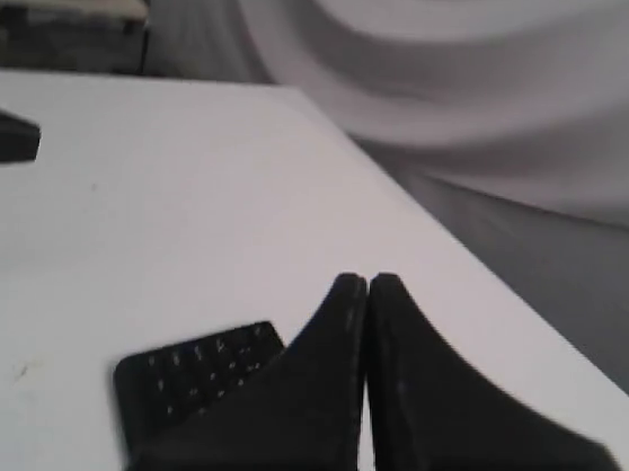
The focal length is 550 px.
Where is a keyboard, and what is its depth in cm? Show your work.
Pixel: (166, 384)
Opposite edges: (119, 411), (272, 324)
Size in the image = sqrt((272 - 119)^2 + (411 - 324)^2) = 176 px
Real size: about 14.8 cm
Depth = focal length * real size / size in the image = 550 * 14.8 / 176 = 46.2 cm
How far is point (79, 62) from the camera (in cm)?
194.7
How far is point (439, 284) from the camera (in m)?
0.702
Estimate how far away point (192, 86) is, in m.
0.969
